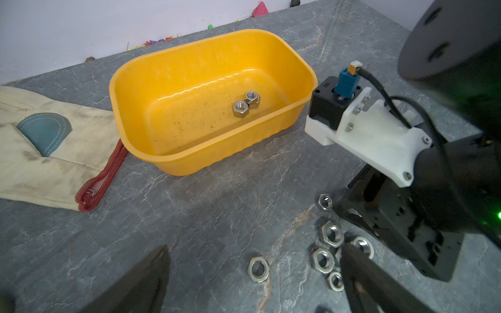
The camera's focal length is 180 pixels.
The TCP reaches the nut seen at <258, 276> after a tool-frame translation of one centimetre right, ten centimetres down and five centimetres forward.
